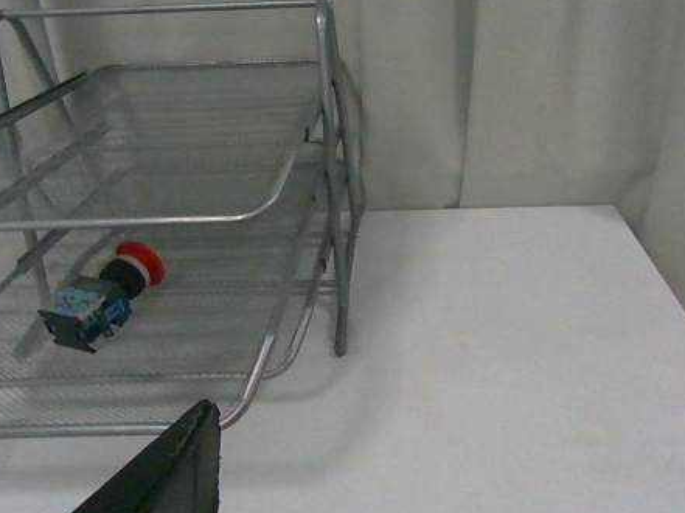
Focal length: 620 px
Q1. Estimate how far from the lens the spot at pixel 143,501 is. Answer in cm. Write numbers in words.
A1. Eight centimetres

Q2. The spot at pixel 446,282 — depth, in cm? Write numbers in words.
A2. Sixty-one centimetres

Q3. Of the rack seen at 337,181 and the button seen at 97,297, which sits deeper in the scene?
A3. The rack

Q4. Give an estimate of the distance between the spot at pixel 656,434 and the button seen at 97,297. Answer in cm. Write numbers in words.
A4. Forty centimetres

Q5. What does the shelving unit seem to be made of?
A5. It seems to be made of metal, with tube frames and mesh shelves.

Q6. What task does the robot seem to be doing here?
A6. Possibly picking or placing an item

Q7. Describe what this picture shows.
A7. A silver mesh rack holding a red-topped push-button switch stands on a white surface in front of a pale curtain, with a dark gripper finger at the bottom edge.

